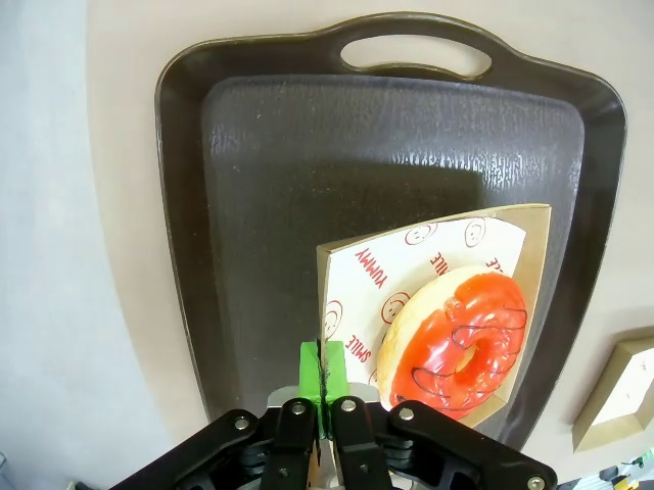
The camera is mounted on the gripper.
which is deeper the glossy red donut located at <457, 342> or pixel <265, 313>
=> Pixel <265, 313>
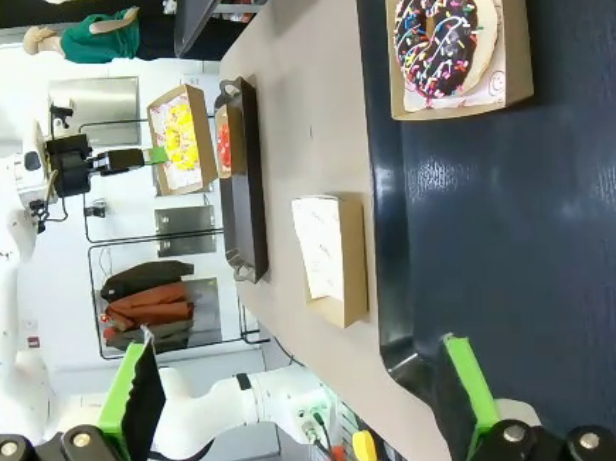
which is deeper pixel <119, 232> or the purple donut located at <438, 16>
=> Pixel <119, 232>
